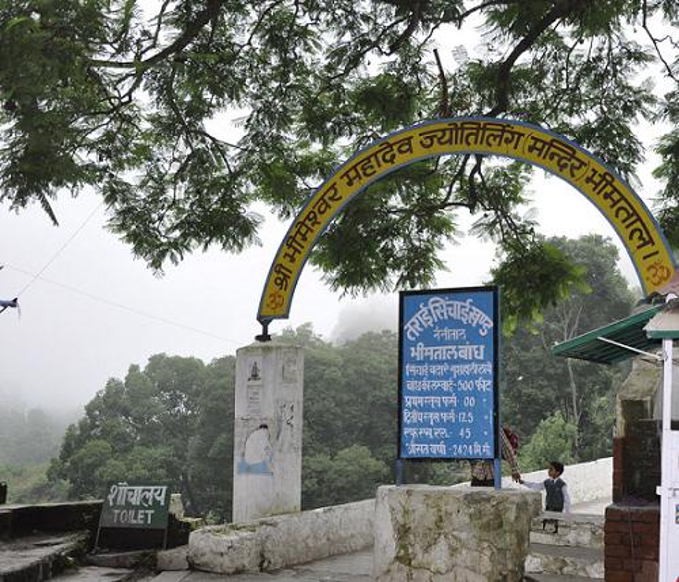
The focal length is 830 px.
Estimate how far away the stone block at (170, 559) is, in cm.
934.4
